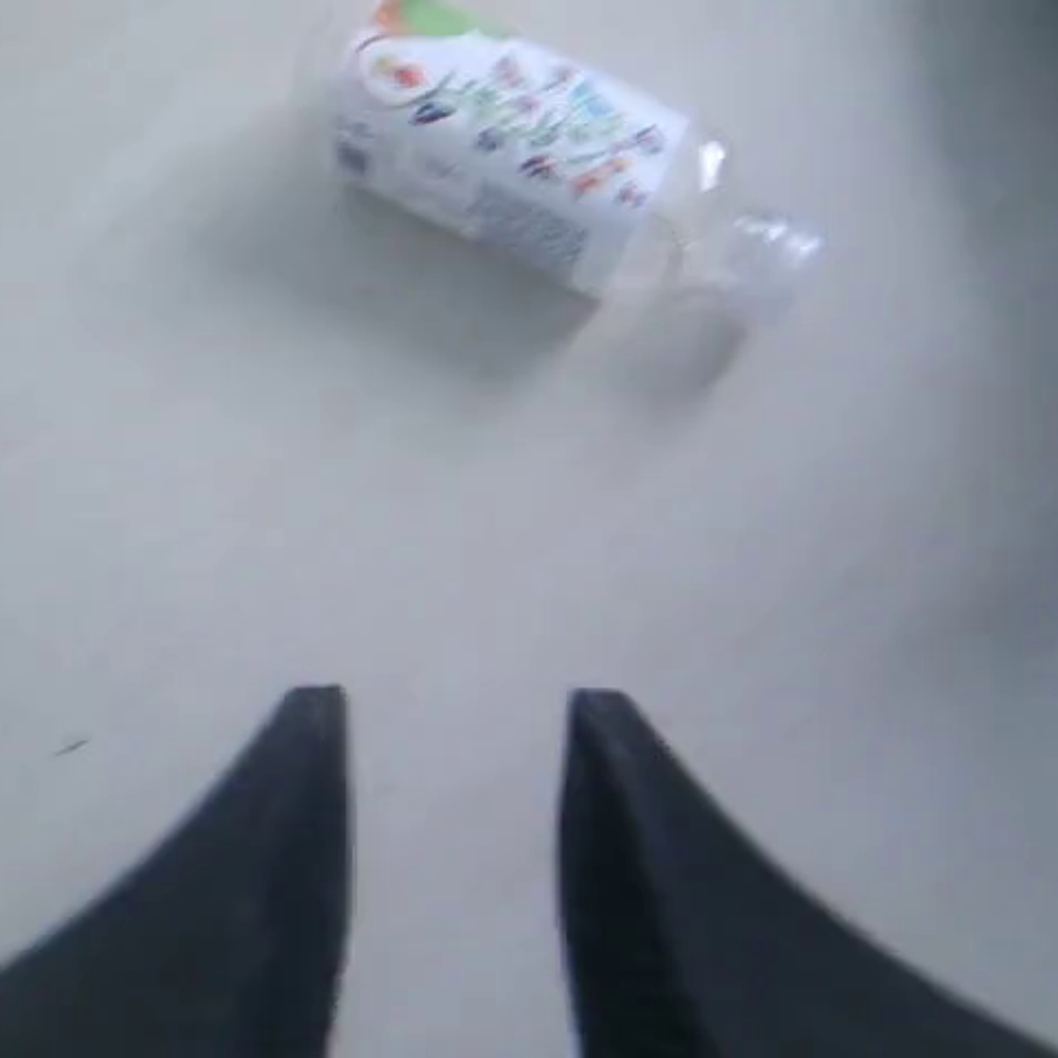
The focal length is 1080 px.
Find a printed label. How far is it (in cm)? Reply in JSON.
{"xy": [472, 126], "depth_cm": 34.8}
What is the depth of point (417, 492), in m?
0.38
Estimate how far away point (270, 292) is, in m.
0.40
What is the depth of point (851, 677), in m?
0.37
